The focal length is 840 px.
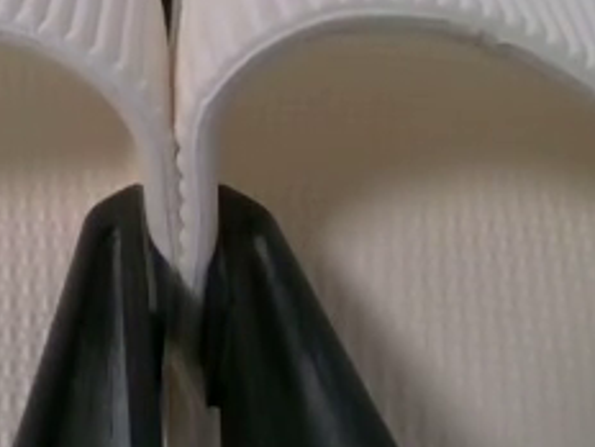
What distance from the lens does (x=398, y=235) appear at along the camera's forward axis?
206mm

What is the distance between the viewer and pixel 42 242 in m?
0.201

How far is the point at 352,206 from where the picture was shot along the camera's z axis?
20.6cm

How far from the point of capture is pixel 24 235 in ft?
0.660

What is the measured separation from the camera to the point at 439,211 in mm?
211

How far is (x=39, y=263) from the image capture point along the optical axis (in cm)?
19.9

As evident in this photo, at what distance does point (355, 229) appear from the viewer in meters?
0.204

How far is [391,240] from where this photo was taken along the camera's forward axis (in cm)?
20.4

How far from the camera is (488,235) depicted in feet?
0.683
